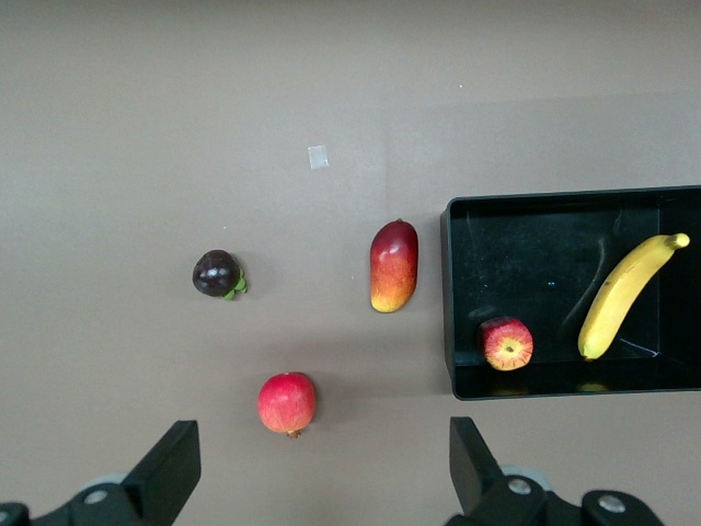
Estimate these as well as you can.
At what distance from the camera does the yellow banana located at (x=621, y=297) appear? 55.2 centimeters
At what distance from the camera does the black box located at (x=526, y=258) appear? 58.7 centimeters
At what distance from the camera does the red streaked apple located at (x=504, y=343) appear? 53.2 centimeters
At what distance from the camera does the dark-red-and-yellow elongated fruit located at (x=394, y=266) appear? 53.7 centimeters
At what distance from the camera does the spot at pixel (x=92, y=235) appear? 60.3 centimeters
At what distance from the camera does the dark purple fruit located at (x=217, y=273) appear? 54.9 centimeters
